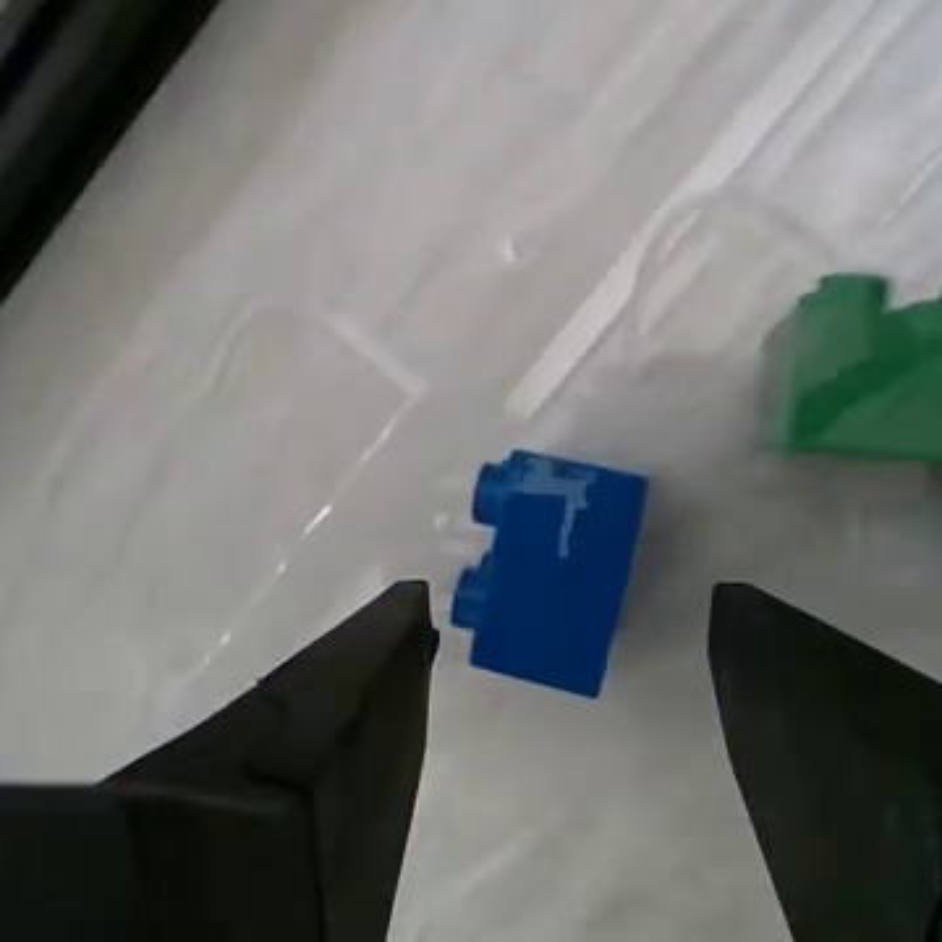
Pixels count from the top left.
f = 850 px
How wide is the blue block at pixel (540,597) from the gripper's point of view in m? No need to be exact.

about 0.02 m

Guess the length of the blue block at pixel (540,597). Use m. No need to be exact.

about 0.03 m

